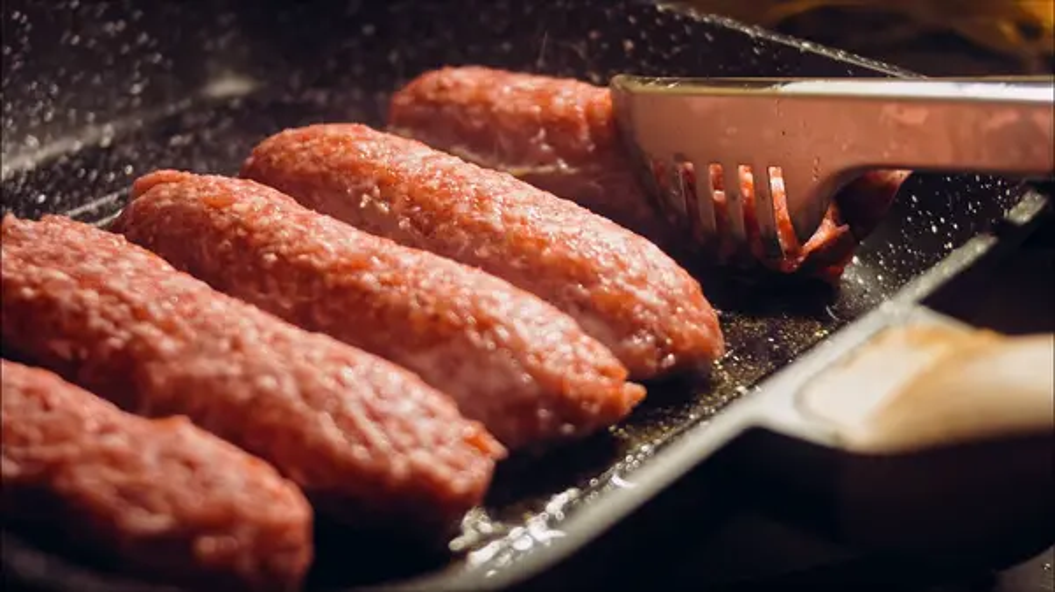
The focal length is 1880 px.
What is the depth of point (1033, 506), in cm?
34.3
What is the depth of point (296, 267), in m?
0.338
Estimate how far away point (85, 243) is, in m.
0.335
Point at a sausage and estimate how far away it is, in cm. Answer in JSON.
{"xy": [389, 303], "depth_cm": 33.0}
